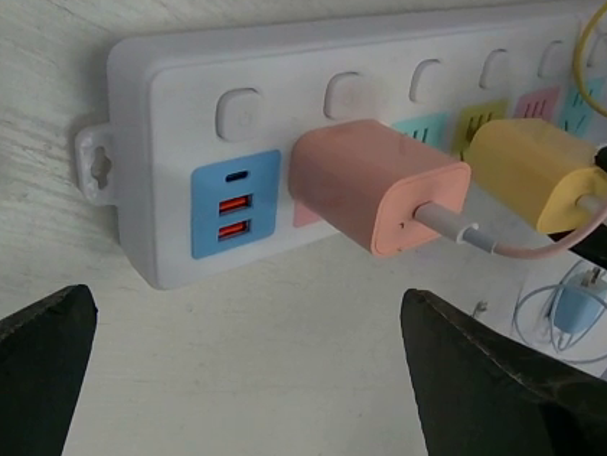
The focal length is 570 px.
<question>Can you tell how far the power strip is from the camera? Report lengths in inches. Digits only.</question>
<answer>6.5</answer>
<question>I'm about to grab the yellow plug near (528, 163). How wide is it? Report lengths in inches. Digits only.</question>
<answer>1.9</answer>
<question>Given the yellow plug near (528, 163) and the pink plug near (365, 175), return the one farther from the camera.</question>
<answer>yellow plug</answer>
